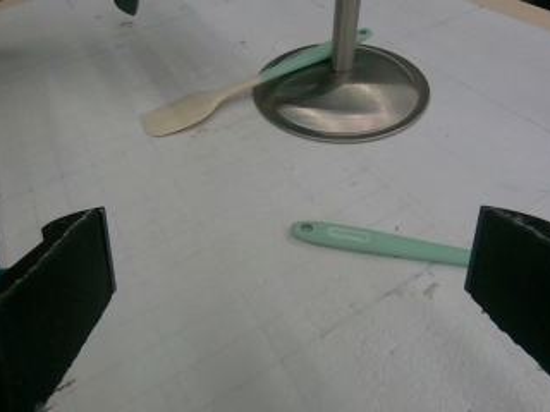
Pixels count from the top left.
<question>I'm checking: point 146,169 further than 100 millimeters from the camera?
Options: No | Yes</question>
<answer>Yes</answer>
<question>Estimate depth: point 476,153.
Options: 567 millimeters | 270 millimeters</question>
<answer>270 millimeters</answer>
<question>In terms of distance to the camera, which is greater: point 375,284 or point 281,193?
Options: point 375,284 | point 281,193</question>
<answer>point 281,193</answer>
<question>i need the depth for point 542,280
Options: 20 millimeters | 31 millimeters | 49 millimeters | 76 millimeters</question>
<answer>76 millimeters</answer>
